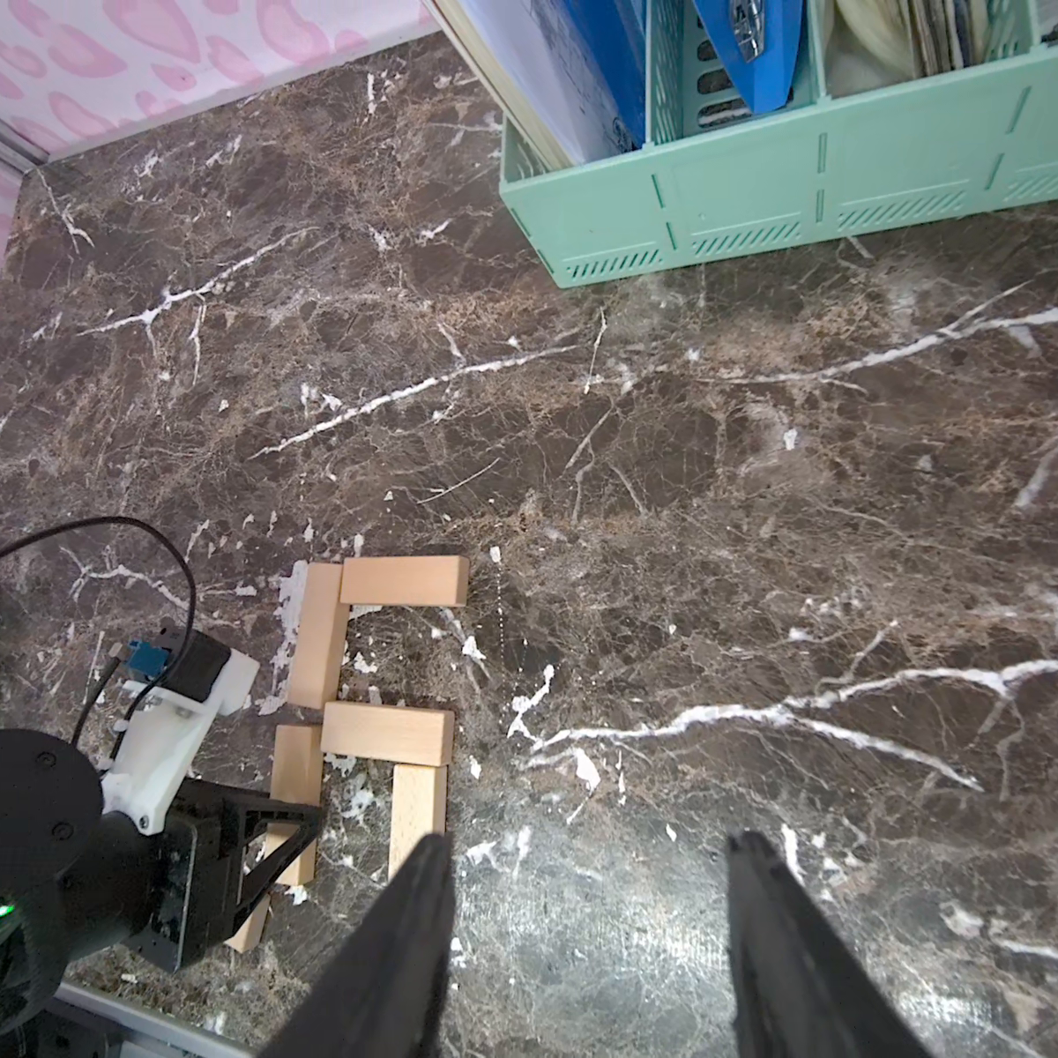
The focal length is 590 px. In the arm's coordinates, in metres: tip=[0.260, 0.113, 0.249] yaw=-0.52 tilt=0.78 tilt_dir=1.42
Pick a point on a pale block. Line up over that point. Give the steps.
Pale block: at (377, 733)
Where the gripper would land: (740, 748)
Gap right in the image ≈ -0.219 m
Gap up in the image ≈ 0.002 m
Image right, in the arm's axes = (cos(yaw), sin(yaw)) = (cos(-0.52), sin(-0.52)) = (0.868, -0.497)
Image up, in the arm's axes = (-sin(yaw), cos(yaw)) = (0.497, 0.868)
Move = gap right × image right + gap up × image up = -0.219 × (0.868, -0.497) + 0.002 × (0.497, 0.868) = (-0.189, 0.111) m
New position = tip + move = (0.260, 0.113) + (-0.189, 0.111) = (0.071, 0.224) m
Distance to move = √((-0.189)² + 0.111²) = 0.219 m
Lined up already (within 0.02 m)? 0.219 ≥ 0.02, so no
